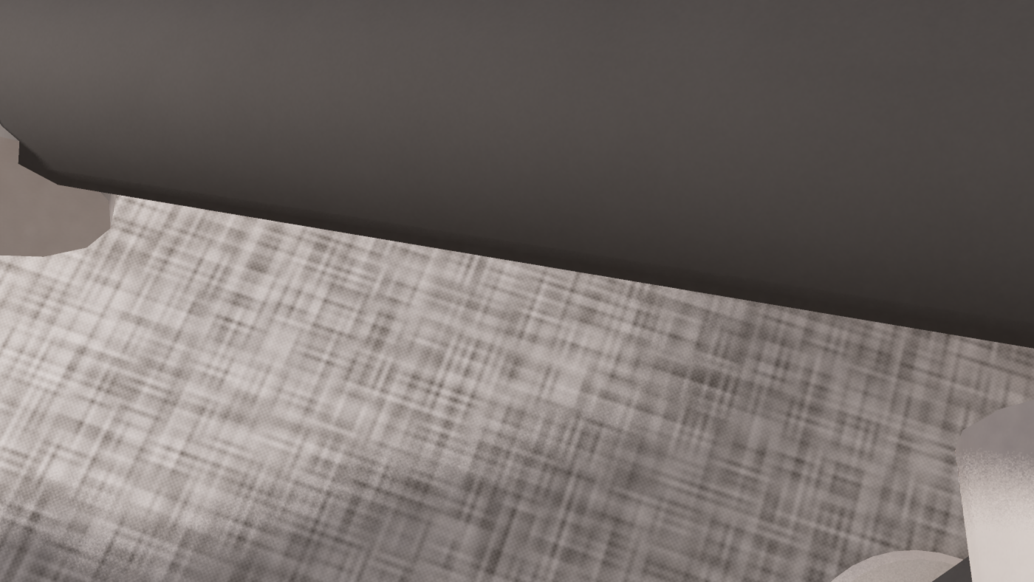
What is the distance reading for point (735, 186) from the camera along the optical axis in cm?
17.7

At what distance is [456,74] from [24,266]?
33.9 cm

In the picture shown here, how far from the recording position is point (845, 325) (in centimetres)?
48.8

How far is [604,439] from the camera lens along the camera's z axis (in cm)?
46.6

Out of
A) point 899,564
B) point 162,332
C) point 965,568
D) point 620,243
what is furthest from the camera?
point 162,332

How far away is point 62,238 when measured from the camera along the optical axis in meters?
0.33

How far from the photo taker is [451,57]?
0.678 feet

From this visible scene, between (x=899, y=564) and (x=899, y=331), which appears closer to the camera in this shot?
(x=899, y=564)

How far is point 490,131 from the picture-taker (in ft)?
0.66

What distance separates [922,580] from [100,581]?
0.28m

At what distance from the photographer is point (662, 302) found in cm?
49.0

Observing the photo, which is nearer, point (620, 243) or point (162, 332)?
point (620, 243)

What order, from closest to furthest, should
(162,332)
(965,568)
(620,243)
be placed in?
(620,243) < (965,568) < (162,332)

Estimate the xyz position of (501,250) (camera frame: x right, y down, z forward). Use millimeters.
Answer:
(-3, -7, 220)

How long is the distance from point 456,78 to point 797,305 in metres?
0.07

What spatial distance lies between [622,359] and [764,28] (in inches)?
12.15

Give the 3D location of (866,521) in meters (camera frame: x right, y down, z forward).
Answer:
(0.126, 0.083, 0.454)

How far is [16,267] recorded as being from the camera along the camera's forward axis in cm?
49.0

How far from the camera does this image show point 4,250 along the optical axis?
33.9cm

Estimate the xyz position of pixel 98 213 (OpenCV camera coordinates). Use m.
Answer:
(-0.106, -0.020, 0.319)

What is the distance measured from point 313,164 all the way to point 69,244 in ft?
0.44

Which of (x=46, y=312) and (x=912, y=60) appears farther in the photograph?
(x=46, y=312)

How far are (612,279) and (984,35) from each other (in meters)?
0.34
